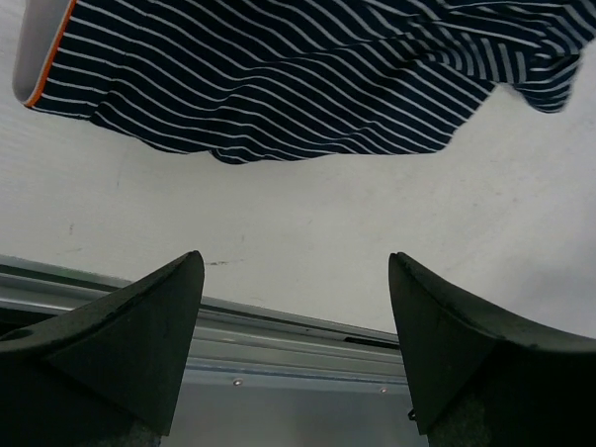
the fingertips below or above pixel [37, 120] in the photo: Below.
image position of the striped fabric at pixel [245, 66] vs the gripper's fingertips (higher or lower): Higher.
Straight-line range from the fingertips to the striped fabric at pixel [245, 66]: 8.6 cm.
